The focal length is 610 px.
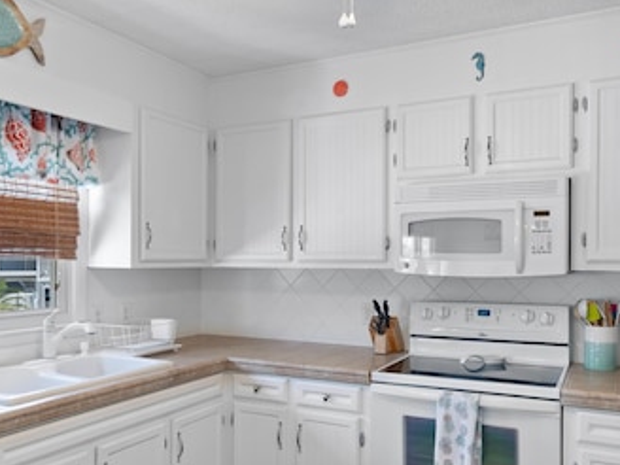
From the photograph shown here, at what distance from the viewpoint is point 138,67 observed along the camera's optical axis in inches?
121

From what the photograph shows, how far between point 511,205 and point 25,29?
2.11 meters

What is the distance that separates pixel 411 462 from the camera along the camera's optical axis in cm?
248

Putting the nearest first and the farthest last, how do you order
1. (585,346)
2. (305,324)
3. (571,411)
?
1. (571,411)
2. (585,346)
3. (305,324)

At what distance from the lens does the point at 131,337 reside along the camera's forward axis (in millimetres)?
3037

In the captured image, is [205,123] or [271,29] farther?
[205,123]

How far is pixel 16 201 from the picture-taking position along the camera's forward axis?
2.65 metres

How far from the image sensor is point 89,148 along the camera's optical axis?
2.98 meters

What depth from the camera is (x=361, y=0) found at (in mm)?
2558

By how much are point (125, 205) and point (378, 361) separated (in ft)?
4.75

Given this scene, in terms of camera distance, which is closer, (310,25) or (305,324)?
(310,25)

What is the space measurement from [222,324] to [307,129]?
132 centimetres

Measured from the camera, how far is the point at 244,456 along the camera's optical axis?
284 cm

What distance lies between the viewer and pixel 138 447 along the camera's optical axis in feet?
7.66

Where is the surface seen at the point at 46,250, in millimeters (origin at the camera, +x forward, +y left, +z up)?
(2795, 1223, -88)

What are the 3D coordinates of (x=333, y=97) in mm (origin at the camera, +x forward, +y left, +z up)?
(3227, -121, 696)

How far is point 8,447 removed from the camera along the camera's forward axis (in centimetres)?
183

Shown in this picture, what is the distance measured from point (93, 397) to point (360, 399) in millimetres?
1128

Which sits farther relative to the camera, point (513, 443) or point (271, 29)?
point (271, 29)

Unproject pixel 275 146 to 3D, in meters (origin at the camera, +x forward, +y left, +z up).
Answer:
(3.34, 0.19, 0.46)

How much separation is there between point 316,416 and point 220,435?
500 mm

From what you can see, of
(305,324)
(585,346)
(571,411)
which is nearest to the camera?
(571,411)

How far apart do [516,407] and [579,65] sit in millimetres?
1481
